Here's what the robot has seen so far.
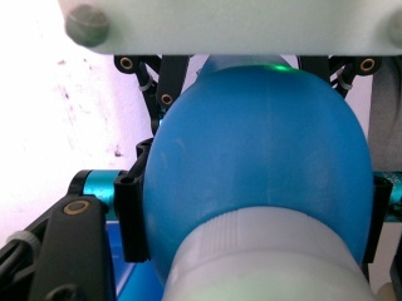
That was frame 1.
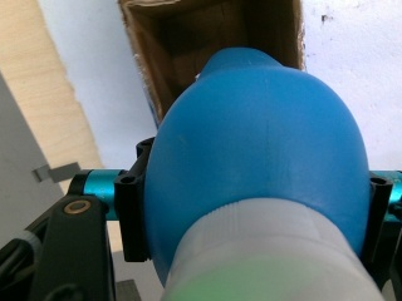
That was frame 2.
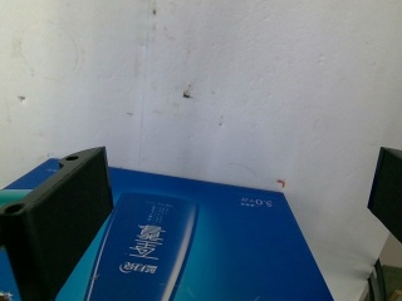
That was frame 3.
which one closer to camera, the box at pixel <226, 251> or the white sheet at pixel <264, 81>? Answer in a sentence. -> The closer one is the box.
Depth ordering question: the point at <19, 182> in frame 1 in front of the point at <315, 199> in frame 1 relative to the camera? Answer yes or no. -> no
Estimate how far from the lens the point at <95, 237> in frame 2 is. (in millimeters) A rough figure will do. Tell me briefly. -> Estimated at 63 mm.
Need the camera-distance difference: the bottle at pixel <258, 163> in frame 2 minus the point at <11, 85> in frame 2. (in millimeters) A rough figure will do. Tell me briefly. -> Roughly -264 mm.
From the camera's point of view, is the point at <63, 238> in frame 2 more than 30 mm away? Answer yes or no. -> yes
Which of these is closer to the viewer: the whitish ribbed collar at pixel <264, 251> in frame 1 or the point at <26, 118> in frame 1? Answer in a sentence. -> The whitish ribbed collar at pixel <264, 251> in frame 1 is nearer the lens.
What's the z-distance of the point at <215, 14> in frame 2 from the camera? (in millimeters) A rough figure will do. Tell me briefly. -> 293 mm or so.
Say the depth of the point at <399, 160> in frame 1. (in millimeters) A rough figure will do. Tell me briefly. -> Looks like 336 mm.
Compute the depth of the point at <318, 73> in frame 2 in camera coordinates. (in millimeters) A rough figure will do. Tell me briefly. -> Somewhere near 316 mm.
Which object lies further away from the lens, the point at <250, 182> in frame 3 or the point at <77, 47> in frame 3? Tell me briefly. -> Looks like the point at <250, 182> in frame 3.
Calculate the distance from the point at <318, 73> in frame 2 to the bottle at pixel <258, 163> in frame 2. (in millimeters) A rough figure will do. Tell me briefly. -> roughly 295 mm
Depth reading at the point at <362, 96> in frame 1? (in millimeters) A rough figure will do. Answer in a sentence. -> I'd say 250 mm.
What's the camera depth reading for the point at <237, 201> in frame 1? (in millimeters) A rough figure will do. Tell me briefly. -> Estimated at 63 mm.
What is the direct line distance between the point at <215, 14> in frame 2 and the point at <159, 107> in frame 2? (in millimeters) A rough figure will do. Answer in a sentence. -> I get 179 mm.
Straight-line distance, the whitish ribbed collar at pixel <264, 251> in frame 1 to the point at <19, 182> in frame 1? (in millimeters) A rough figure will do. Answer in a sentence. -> They're about 349 mm apart.
